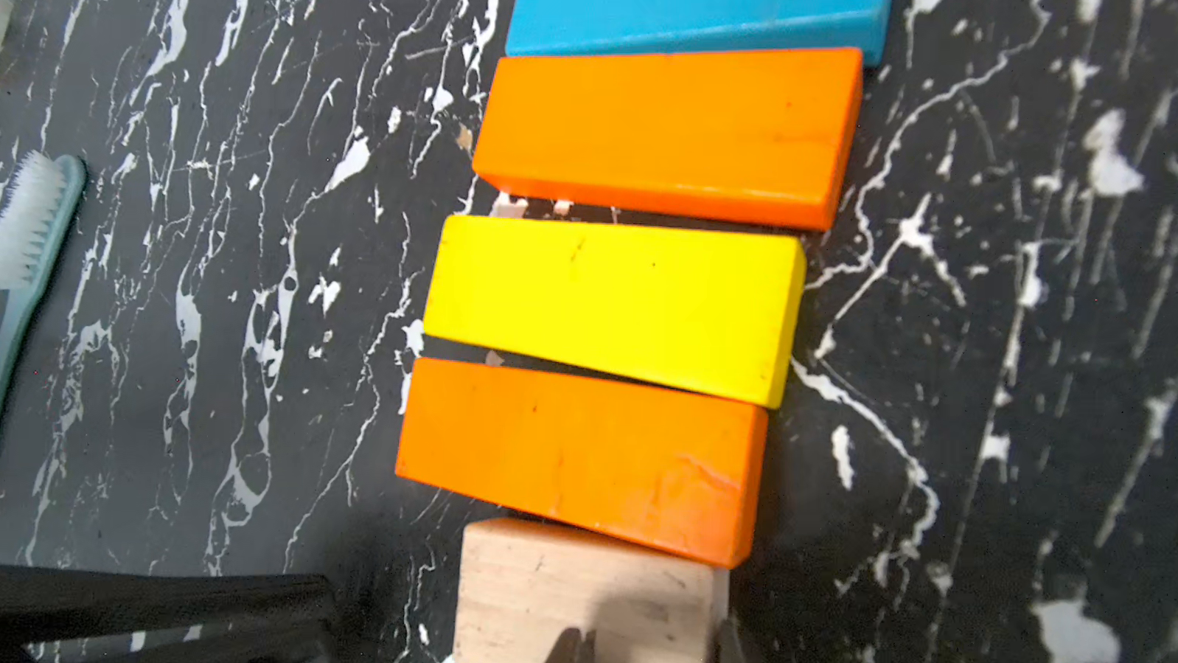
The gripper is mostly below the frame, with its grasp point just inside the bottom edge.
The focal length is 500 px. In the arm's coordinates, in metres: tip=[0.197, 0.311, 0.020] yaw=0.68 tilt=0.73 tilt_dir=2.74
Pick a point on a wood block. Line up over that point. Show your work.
Wood block: pixel (637, 462)
Where the gripper would land: (661, 651)
Error right in the image ≈ -0.003 m
Error up in the image ≈ 0.033 m
Image right, in the arm's axes = (cos(yaw), sin(yaw)) = (cos(0.68), sin(0.68)) = (0.778, 0.629)
Image up, in the arm's axes = (-sin(yaw), cos(yaw)) = (-0.629, 0.778)
Move = error right × image right + error up × image up = -0.003 × (0.778, 0.629) + 0.033 × (-0.629, 0.778) = (-0.023, 0.024) m
Goal = tip + move = (0.197, 0.311) + (-0.023, 0.024) = (0.174, 0.335) m
Length of the move = √((-0.023)² + 0.024²) = 0.033 m
Lined up already (within 0.02 m)? 0.033 ≥ 0.02, so no
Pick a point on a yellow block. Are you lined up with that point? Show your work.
Yellow block: pixel (666, 305)
Where the gripper would land: (661, 651)
Error right in the image ≈ 0.004 m
Error up in the image ≈ 0.061 m
Image right, in the arm's axes = (cos(yaw), sin(yaw)) = (cos(0.68), sin(0.68)) = (0.778, 0.629)
Image up, in the arm's axes = (-sin(yaw), cos(yaw)) = (-0.629, 0.778)
Move = error right × image right + error up × image up = 0.004 × (0.778, 0.629) + 0.061 × (-0.629, 0.778) = (-0.035, 0.050) m
Goal = tip + move = (0.197, 0.311) + (-0.035, 0.050) = (0.162, 0.361) m
Length of the move = √((-0.035)² + 0.050²) = 0.061 m
Lined up (within 0.02 m)? 0.061 ≥ 0.02, so no
